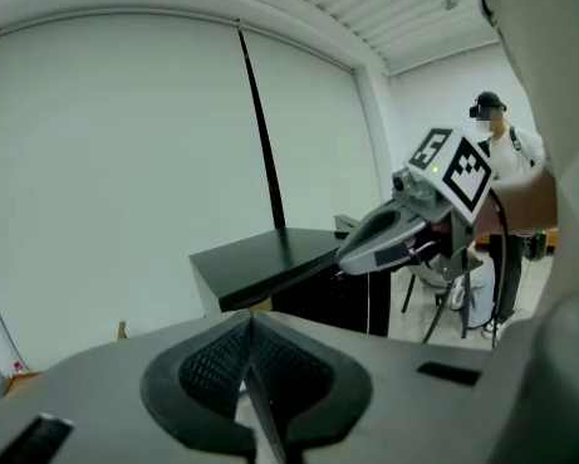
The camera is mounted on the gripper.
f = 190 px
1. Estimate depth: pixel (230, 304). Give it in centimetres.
Approx. 28.4 cm.
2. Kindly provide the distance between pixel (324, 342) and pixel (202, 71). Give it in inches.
Approx. 57.2 in.
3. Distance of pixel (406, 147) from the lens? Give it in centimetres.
Approx. 293.2 cm.
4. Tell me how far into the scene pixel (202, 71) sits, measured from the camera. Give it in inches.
Approx. 34.9 in.
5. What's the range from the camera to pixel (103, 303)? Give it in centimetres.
Approx. 62.7 cm.
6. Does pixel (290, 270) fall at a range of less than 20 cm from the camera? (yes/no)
No.
